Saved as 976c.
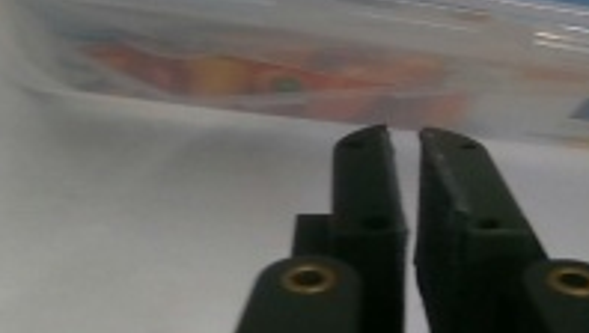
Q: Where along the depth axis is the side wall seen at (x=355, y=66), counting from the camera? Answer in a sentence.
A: The side wall seen at (x=355, y=66) sits 5.7 inches from the camera.
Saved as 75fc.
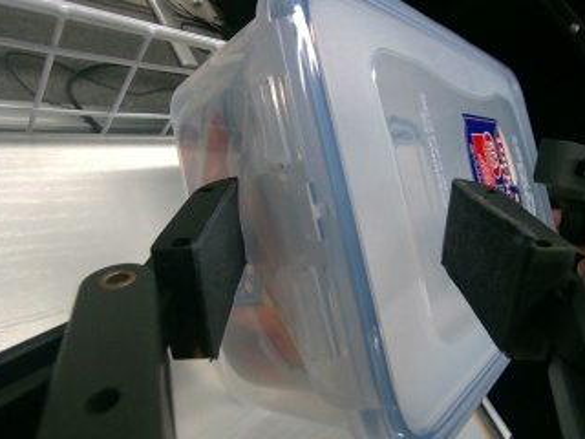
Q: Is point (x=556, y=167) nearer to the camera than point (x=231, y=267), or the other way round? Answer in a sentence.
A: Between point (x=231, y=267) and point (x=556, y=167), the one that comes first in depth is point (x=231, y=267).
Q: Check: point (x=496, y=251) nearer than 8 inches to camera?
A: Yes.
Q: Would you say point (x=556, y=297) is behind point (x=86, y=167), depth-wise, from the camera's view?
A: No.
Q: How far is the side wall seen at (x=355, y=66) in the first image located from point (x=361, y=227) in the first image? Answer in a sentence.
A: The direct distance between the side wall seen at (x=355, y=66) in the first image and point (x=361, y=227) in the first image works out to 2.7 inches.
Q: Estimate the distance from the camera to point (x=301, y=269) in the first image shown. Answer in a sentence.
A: The z-distance from the camera to point (x=301, y=269) in the first image shown is 3.1 inches.
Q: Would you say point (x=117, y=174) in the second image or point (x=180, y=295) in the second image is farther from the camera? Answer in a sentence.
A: Of point (x=117, y=174) in the second image and point (x=180, y=295) in the second image, the one farther from the camera is point (x=117, y=174) in the second image.
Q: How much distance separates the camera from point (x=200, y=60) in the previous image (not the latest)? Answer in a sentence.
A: In camera coordinates, point (x=200, y=60) in the previous image (not the latest) has a depth of 6.0 inches.
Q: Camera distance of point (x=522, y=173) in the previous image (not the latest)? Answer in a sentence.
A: The distance between the lens and point (x=522, y=173) in the previous image (not the latest) is 6.9 inches.
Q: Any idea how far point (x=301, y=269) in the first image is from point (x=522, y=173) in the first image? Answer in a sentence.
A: The distance separating point (x=301, y=269) in the first image and point (x=522, y=173) in the first image is roughly 4.6 inches.
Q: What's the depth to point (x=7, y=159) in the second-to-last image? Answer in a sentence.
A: Point (x=7, y=159) in the second-to-last image lies at roughly 6.4 inches from the camera.
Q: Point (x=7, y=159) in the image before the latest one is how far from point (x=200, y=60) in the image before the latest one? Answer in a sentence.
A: The straight-line distance between point (x=200, y=60) in the image before the latest one and point (x=7, y=159) in the image before the latest one is 2.1 inches.
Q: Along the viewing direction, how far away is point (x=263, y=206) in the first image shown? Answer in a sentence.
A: Point (x=263, y=206) in the first image shown is at a depth of 6.4 inches.
